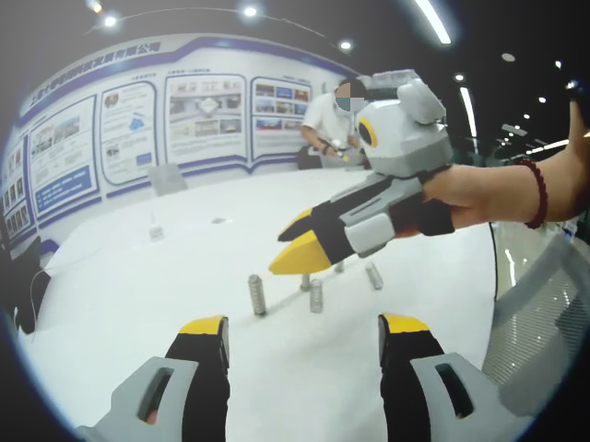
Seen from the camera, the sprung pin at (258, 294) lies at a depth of 20.1 centimeters.
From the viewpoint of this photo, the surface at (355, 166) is 152.1 centimeters away.
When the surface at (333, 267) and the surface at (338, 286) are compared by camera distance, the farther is the surface at (333, 267).
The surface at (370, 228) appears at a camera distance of 12.8 centimeters.
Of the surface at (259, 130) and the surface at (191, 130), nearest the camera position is the surface at (191, 130).
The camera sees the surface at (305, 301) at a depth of 24.0 centimeters.
